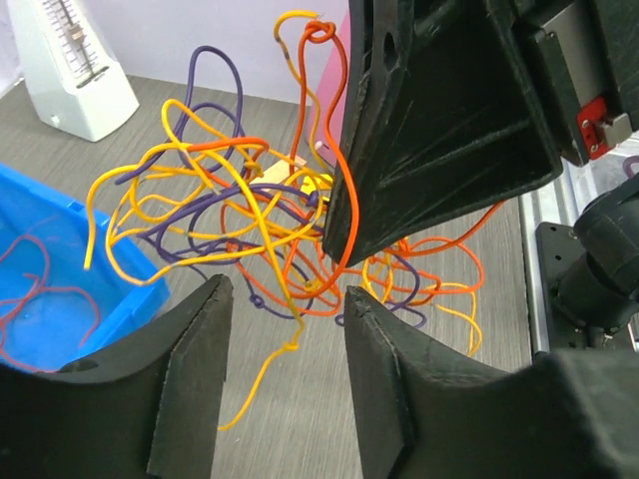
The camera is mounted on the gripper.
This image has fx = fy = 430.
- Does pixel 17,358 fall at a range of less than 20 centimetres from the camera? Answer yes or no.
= no
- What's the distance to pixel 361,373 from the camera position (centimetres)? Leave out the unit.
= 11.2
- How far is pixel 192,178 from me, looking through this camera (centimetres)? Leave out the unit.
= 50.7
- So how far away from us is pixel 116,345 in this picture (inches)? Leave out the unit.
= 3.4
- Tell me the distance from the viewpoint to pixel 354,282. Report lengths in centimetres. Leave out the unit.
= 43.3
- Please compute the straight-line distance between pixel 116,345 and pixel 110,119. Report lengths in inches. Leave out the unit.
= 21.2
